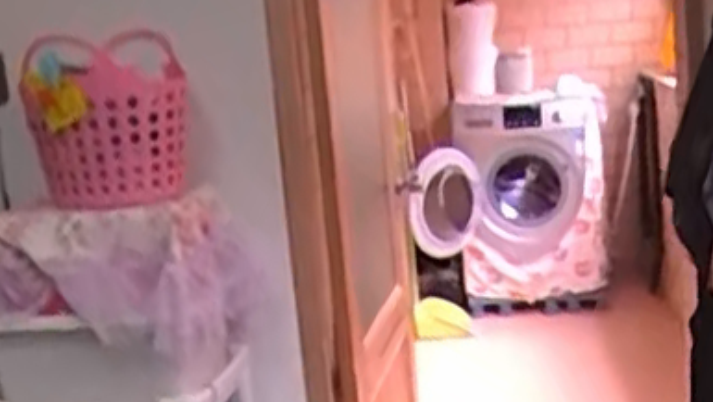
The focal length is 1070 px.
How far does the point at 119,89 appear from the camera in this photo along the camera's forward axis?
166.9 centimetres

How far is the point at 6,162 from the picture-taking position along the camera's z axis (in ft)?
6.131

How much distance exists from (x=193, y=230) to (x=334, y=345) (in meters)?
0.511

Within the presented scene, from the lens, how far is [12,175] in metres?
1.860

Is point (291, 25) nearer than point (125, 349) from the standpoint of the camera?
No

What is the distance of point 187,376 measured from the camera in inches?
67.28

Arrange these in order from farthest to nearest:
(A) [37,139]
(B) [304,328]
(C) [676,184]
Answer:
(B) [304,328] → (A) [37,139] → (C) [676,184]

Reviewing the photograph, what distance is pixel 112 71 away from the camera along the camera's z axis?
166.5 cm

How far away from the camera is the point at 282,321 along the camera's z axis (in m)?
2.001

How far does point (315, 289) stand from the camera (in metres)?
1.979

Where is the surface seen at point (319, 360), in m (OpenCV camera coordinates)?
(-0.072, 0.310, 2.094)

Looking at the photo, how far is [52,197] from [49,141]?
9.9 cm

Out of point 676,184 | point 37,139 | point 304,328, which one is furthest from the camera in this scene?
point 304,328

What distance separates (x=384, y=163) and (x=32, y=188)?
0.858m

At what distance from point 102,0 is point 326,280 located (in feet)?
2.077

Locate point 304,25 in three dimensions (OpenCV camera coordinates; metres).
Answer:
(-0.090, -0.307, 1.864)

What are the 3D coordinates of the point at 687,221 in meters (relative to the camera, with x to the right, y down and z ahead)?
(0.444, 0.028, 1.408)

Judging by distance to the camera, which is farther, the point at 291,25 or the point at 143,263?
the point at 291,25

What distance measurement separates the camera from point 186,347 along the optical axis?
64.66 inches

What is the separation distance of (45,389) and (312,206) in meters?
0.543

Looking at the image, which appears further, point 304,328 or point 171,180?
point 304,328

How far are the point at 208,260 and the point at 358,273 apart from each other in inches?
34.29

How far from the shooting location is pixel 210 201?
5.803ft
